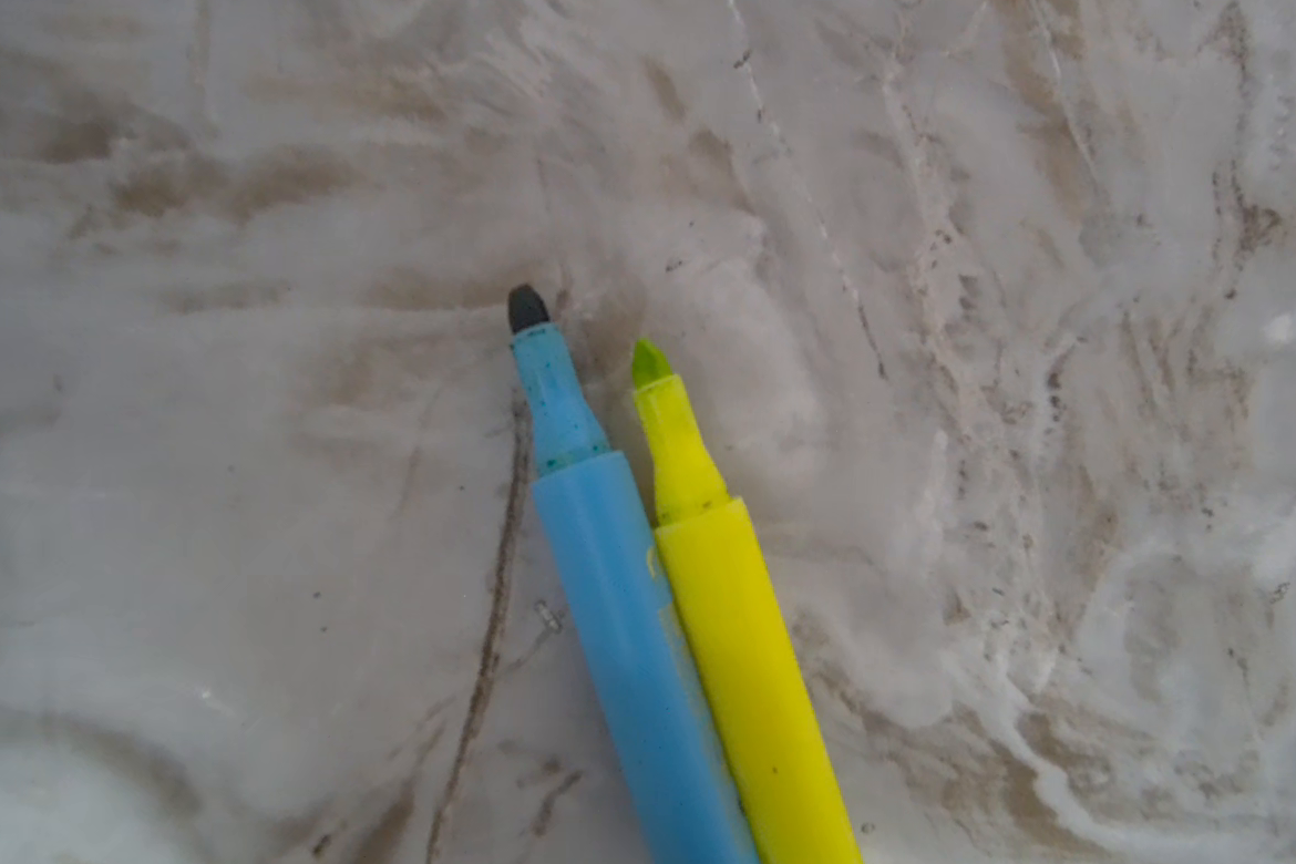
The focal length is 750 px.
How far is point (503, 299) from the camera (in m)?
0.12
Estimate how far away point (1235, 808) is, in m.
0.15
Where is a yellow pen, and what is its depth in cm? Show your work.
Location: (761, 680)
Edges: (725, 753), (818, 722)
Apparent size = √((818 - 725)² + (753 - 722)²) = 98 px
Actual size ≈ 1.5 cm
Distance from the camera = focal length · actual size / apparent size = 750 · 1.5 / 98 = 11.5 cm
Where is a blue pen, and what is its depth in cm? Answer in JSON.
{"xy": [634, 658], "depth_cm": 10.9}
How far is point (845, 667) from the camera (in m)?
0.13
